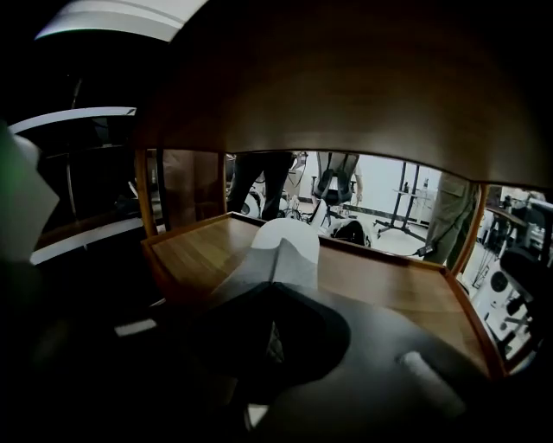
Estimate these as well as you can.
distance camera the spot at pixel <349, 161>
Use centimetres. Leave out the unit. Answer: 134.2
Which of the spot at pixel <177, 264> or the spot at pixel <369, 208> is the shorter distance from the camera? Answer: spot at pixel <177, 264>
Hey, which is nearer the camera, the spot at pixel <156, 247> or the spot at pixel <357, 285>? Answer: spot at pixel <357, 285>
